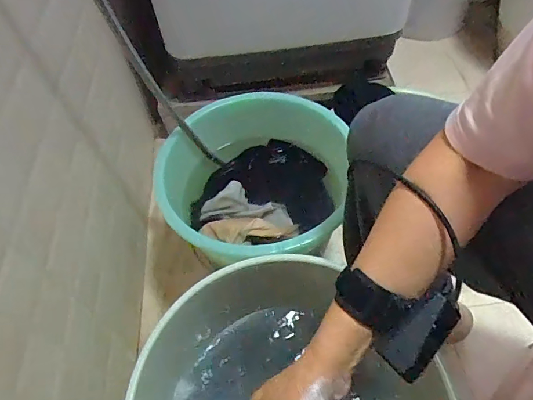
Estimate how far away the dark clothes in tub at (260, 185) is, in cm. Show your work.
Endpoints: (191, 205), (334, 208)
Real span ≈ 28.1 cm
Span in pixels = sqrt((334 - 191)^2 + (208 - 205)^2) = 143 px
Focal length ≈ 400 px
Distance = focal length * real span / span in pixels = 400 * 28.1 / 143 = 78.6 cm
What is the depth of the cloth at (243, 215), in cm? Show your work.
Endpoints: (214, 196), (294, 236)
Real span ≈ 16.0 cm
Span in pixels = sqrt((294 - 214)^2 + (236 - 196)^2) = 89 px
Distance = focal length * real span / span in pixels = 400 * 16.0 / 89 = 71.9 cm
